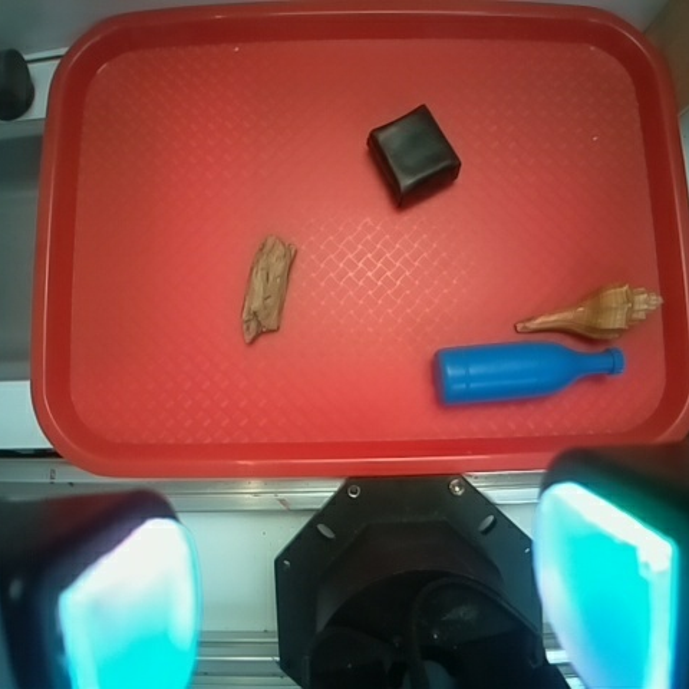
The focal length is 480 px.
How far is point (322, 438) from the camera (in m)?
0.283
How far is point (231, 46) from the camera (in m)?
0.301
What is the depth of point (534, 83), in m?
0.302
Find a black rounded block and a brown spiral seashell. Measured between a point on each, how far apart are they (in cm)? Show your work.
Black rounded block: at (416, 152), depth: about 27.4 cm
Brown spiral seashell: at (594, 310), depth: about 27.6 cm
Gap across the image: about 14.0 cm
Depth gap = 27.6 - 27.4 = 0.2 cm
Straight-line distance = sqrt(gap across the image^2 + depth gap^2) = sqrt(14.0^2 + 0.2^2) = 14.0 cm
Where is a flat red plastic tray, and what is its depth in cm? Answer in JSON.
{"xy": [363, 445], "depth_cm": 28.0}
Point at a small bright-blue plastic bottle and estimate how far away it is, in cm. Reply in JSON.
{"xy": [521, 375], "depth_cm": 26.6}
